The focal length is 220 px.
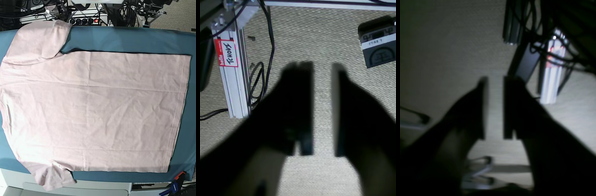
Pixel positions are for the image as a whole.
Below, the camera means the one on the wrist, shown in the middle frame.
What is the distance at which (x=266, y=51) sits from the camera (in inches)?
24.03

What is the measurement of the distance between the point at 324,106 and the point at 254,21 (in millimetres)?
333

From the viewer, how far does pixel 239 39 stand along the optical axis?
0.545 metres

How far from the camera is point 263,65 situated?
63.5 centimetres

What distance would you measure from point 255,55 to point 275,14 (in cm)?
13.0

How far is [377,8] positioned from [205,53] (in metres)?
0.432

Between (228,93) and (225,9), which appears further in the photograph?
(228,93)

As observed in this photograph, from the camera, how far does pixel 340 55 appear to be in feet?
1.987

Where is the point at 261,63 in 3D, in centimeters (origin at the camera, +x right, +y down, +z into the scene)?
(-10.2, -9.7, 63.2)

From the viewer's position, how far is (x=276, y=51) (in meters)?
0.608

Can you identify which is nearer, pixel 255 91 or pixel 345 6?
pixel 345 6

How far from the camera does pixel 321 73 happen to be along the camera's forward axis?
0.641m

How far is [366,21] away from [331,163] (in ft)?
1.851

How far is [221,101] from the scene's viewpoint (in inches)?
30.82

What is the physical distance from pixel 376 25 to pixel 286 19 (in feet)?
0.751

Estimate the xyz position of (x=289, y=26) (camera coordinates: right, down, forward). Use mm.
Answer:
(-20, -186, 566)

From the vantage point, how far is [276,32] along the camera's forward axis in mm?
577

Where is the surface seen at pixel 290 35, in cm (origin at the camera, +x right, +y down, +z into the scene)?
(-1.9, -16.8, 57.9)

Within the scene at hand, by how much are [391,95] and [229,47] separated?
50.0cm

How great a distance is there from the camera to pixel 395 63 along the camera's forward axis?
61.5 centimetres
